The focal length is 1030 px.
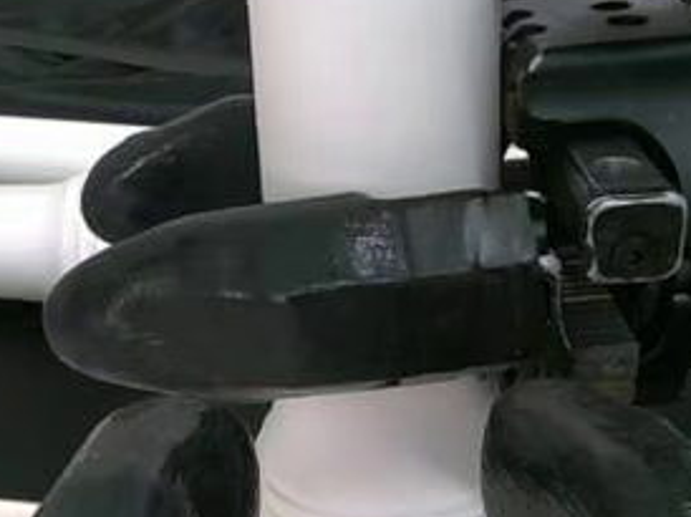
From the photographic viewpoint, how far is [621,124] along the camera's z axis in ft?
0.49

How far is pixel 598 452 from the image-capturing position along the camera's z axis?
77mm

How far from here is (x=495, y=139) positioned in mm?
161

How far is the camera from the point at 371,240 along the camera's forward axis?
135 mm

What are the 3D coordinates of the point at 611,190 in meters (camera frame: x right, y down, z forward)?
(0.035, -0.009, 0.139)

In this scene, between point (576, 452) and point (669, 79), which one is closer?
point (576, 452)

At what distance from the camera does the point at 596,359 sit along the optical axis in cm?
14.5

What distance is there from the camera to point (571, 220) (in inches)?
5.62

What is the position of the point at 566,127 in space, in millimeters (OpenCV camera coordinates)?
(31, -18, 150)

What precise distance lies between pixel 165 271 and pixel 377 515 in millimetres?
74

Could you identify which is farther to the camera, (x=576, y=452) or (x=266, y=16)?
(x=266, y=16)

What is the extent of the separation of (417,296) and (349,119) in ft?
0.10

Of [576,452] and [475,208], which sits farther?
[475,208]

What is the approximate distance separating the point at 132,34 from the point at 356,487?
0.51 meters

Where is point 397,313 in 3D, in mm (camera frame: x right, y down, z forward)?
(7, 7, 134)

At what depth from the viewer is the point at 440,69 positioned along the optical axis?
0.15m

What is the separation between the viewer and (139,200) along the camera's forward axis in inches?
7.34

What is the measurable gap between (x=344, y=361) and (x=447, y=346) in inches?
0.55

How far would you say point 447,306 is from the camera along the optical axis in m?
0.14
